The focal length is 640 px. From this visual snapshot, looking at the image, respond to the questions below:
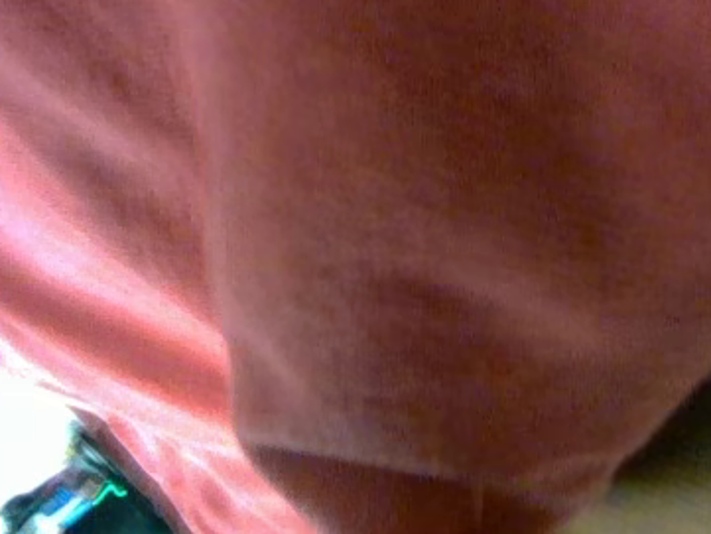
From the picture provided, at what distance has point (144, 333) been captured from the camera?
0.136 m

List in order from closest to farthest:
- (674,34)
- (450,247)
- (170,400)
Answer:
1. (674,34)
2. (450,247)
3. (170,400)

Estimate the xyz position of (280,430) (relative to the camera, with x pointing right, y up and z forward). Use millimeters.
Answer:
(-10, -22, 89)

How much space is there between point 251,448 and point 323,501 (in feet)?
0.057

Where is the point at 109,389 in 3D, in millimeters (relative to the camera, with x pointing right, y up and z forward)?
(-55, -28, 153)

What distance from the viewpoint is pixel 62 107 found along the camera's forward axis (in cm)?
11.2

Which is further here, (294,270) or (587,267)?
(294,270)

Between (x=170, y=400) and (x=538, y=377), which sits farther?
(x=170, y=400)

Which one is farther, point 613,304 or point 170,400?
point 170,400

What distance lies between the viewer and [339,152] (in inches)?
2.88

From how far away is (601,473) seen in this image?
77mm

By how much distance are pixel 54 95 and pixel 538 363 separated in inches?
3.56

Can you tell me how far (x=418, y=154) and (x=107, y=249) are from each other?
7.6 cm

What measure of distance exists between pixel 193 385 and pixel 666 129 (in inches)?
4.21

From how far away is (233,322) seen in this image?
0.309 ft

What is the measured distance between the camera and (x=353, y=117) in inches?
2.76

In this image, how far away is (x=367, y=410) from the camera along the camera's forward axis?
81 millimetres

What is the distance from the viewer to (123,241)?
118 mm

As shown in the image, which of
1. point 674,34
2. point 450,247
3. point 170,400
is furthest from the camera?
point 170,400

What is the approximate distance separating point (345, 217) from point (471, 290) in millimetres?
17

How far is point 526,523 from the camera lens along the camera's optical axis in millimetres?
79

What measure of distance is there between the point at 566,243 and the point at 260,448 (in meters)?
0.052

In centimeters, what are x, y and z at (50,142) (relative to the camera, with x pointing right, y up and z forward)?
(-5.3, 2.2, 11.8)
